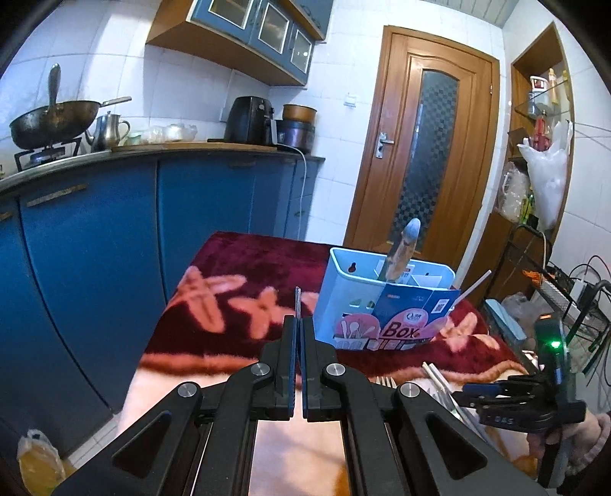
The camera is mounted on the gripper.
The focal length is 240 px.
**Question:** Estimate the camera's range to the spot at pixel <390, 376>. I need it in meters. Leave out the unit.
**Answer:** 0.243

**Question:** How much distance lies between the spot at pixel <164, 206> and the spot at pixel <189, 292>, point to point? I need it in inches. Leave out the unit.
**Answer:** 14.8

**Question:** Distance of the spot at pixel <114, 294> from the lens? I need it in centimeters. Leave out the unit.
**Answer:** 47.8

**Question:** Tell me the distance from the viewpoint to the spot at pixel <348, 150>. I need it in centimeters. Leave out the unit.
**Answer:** 144.5

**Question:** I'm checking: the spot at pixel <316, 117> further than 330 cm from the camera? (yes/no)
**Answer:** No

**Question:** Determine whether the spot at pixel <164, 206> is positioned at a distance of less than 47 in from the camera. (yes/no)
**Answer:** Yes

